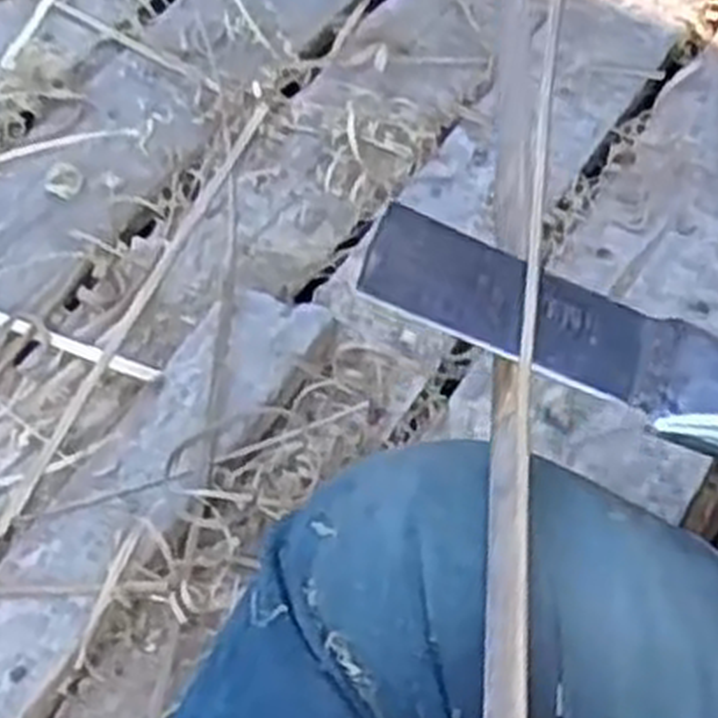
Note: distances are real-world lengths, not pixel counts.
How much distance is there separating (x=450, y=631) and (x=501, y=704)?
35 millimetres

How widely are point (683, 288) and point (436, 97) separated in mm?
190

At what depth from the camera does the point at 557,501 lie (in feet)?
1.135

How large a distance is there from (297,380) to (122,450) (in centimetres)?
8.1

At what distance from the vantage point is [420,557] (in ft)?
1.078

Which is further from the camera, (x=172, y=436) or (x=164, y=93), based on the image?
(x=164, y=93)

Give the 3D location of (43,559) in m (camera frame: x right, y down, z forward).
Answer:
(-0.127, 0.082, 0.489)

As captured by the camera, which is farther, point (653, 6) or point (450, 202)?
point (653, 6)

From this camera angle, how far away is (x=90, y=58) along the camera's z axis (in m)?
0.711

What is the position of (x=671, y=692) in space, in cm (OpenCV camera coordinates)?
(9.0, 9.6, 32.3)

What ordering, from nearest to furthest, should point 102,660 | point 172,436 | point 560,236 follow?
point 102,660, point 172,436, point 560,236

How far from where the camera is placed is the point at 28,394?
1.827ft

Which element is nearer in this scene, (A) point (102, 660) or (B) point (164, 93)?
(A) point (102, 660)

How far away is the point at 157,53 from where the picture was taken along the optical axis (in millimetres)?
711

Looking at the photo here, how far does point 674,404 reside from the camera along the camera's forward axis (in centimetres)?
33.9

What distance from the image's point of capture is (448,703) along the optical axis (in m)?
0.318

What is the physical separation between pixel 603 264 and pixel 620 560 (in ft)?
0.885

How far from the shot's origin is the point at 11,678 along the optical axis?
45.3 cm

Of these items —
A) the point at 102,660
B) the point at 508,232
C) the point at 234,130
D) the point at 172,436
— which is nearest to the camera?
the point at 508,232

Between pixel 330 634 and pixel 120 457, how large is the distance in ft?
0.707

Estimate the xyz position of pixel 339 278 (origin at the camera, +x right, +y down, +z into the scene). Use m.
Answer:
(-0.008, -0.039, 0.589)

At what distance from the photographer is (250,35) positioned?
70.4cm

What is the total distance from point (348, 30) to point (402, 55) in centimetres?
3.3
